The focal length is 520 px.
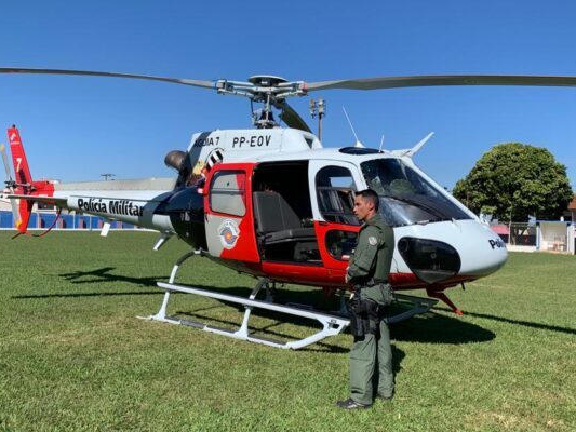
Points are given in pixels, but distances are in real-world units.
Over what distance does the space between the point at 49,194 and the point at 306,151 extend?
24.4ft

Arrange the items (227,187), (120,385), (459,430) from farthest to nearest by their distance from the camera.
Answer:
(227,187) > (120,385) > (459,430)

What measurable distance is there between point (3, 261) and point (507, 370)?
50.2 feet

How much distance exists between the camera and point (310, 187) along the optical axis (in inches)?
260

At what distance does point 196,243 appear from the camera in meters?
8.20

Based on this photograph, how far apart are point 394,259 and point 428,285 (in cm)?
53

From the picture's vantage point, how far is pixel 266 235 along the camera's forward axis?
7.13 metres

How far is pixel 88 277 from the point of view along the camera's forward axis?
43.2 feet

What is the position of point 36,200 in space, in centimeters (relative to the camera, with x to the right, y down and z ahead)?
(-560, -35, 1174)

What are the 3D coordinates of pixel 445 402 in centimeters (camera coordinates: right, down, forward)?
(146, 172, 479)

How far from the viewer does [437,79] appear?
5933 millimetres

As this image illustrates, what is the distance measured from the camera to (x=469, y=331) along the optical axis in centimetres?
787

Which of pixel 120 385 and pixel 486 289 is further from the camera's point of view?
pixel 486 289

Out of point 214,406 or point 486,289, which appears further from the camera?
point 486,289

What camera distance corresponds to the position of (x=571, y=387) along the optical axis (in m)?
5.33

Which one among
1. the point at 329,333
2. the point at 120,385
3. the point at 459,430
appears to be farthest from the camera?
the point at 329,333

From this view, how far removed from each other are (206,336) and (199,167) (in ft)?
9.57

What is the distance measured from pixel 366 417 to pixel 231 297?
329 centimetres

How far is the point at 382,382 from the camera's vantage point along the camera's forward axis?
488cm

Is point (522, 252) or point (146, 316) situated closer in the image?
point (146, 316)

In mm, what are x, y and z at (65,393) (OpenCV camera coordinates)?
(-2017, 1611, 4776)

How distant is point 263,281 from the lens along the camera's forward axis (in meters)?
7.78

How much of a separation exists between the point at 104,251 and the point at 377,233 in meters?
20.8
